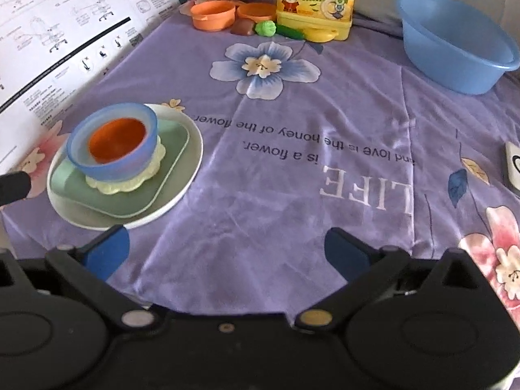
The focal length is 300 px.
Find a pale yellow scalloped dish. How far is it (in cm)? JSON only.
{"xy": [120, 187], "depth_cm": 30.1}
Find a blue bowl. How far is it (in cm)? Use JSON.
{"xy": [117, 165], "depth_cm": 27.7}
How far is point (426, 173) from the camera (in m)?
0.30
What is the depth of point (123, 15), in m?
0.59
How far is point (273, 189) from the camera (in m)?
0.31
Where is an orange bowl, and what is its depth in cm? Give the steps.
Position in the image: (117, 134)
Endpoints: (90, 155), (142, 123)
Apparent span = √((142 − 90)² + (155 − 123)²) = 61 px
Actual span ≈ 6.6 cm
Depth = focal length × actual span ÷ apparent span = 300 × 6.6 ÷ 61 = 32.5 cm
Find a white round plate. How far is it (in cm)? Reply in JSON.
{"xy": [190, 152], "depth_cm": 32.2}
